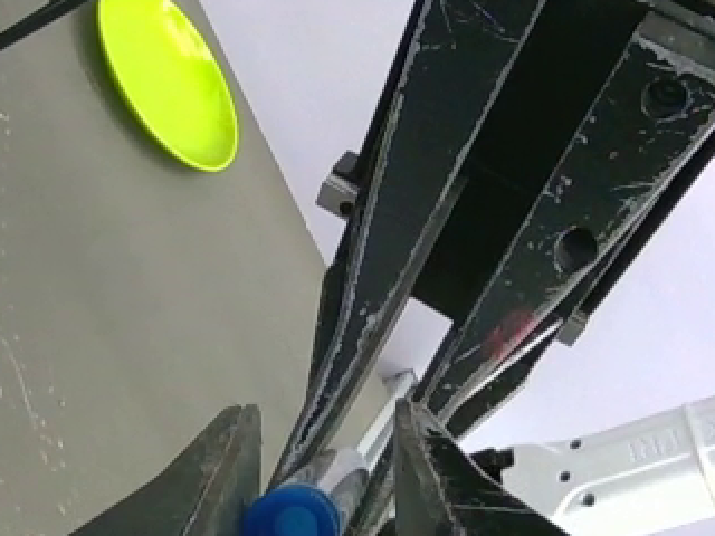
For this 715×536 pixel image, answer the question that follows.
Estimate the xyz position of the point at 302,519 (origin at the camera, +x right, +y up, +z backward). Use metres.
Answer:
(-0.007, -0.034, -0.116)

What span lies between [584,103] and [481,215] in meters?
0.033

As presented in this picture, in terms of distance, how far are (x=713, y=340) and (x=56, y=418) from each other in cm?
58.3

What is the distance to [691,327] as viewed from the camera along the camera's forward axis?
2.557 ft

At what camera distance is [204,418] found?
533 millimetres

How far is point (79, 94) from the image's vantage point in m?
0.547

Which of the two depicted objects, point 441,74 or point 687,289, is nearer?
point 441,74

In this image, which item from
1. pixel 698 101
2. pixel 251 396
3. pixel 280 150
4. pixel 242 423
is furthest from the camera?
pixel 280 150

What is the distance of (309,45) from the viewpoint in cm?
80.4

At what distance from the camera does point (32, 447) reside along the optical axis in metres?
0.402

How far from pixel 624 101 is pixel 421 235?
0.046m

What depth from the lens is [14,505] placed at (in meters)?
0.379

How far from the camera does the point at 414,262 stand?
18.0 centimetres

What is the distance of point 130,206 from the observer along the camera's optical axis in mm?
552

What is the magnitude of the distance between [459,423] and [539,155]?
2.43 inches

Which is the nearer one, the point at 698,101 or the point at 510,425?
the point at 698,101

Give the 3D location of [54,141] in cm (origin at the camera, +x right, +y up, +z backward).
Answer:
(-17.8, 7.4, -50.8)

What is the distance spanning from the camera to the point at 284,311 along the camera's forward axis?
0.687 metres

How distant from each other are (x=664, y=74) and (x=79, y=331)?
37.2 cm

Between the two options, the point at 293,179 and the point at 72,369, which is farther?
the point at 293,179

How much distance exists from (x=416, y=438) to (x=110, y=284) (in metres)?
0.412

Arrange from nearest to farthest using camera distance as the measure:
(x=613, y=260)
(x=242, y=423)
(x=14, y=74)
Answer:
(x=242, y=423) → (x=613, y=260) → (x=14, y=74)

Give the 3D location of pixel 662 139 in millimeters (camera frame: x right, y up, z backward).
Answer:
(56, 24, -165)
